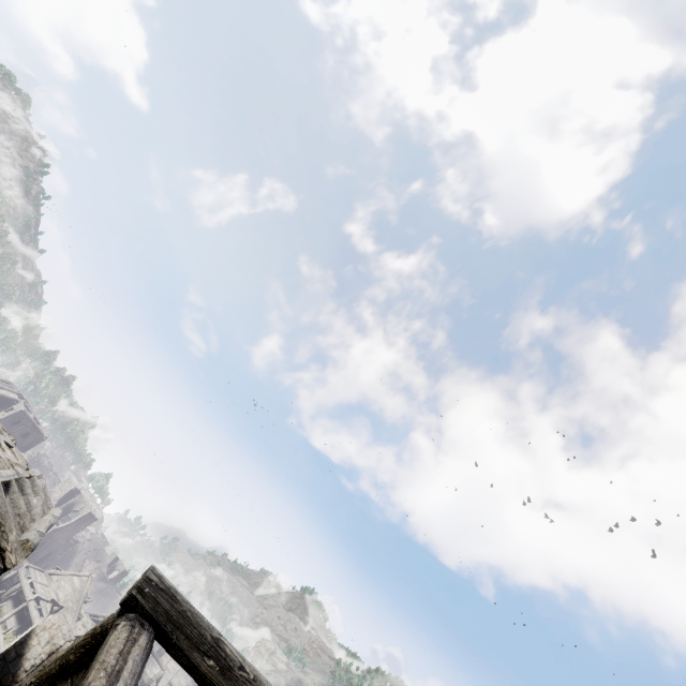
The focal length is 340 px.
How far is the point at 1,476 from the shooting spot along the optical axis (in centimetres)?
1013

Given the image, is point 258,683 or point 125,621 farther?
point 258,683

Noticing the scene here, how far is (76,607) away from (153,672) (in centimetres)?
3319

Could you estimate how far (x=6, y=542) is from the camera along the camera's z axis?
920cm

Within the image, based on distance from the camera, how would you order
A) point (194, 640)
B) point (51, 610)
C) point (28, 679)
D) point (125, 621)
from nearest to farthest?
point (125, 621), point (194, 640), point (28, 679), point (51, 610)

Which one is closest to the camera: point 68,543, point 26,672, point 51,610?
point 26,672

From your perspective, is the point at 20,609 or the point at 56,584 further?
the point at 56,584

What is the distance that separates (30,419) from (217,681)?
190 feet

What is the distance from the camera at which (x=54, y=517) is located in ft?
46.9

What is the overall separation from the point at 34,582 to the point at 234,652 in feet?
149

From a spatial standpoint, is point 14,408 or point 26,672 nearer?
point 26,672

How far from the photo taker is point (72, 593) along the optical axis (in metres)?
34.1

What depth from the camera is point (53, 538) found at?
50469 mm

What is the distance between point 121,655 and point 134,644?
0.59ft

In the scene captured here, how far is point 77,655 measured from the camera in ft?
12.4

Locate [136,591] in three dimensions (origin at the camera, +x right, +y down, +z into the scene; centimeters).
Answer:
(-226, 272, 376)

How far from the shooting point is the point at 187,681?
56875mm

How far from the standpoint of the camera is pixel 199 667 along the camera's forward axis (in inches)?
147

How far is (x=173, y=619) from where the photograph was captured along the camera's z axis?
3783 millimetres

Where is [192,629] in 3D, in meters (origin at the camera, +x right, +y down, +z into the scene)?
(-1.68, 3.20, 3.83)

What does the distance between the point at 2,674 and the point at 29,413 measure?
147 ft

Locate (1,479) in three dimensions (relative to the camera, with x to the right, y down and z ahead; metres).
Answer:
(-9.87, 3.95, 9.91)

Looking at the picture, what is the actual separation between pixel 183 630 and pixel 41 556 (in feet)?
230
